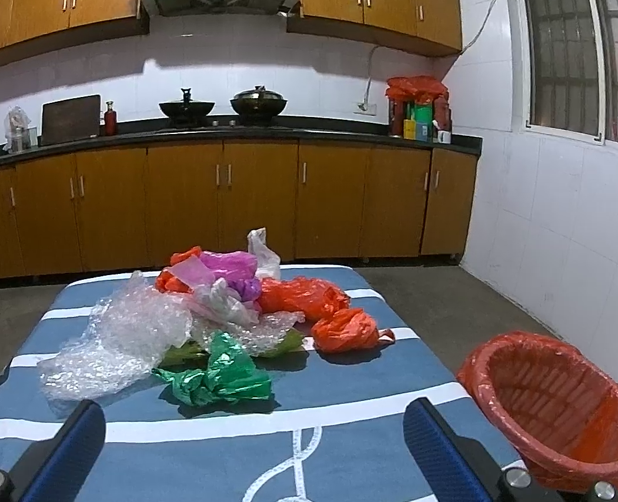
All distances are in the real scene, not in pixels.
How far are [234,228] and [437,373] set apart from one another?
1.583 meters

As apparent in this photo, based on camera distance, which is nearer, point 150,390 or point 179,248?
point 150,390

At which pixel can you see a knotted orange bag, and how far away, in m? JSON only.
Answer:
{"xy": [344, 330], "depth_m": 0.414}

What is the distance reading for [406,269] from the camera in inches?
86.12

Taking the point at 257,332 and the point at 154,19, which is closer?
the point at 257,332

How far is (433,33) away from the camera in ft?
6.472

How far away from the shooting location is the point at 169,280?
18.41 inches

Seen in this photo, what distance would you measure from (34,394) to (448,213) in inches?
88.87

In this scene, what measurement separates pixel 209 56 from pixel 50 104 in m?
1.087

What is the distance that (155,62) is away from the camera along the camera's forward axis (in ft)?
6.378

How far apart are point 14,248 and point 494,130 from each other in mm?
2884

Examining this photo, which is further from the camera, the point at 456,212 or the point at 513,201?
the point at 456,212

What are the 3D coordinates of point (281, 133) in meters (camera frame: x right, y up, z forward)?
(-0.126, 0.600, 1.773)

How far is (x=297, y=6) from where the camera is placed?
1.794 metres

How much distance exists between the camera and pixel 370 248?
210.6cm

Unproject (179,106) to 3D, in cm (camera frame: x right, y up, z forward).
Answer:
(-66.3, 80.7, 175.7)

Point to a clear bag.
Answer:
[263,253]

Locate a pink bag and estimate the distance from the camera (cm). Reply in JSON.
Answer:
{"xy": [226, 267], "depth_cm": 38.9}

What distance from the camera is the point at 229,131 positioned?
1701 millimetres

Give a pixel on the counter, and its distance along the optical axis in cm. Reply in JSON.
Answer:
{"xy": [164, 485], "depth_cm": 22.2}

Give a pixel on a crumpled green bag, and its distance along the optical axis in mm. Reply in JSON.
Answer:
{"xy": [220, 376], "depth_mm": 318}

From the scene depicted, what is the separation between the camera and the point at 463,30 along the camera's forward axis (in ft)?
6.533
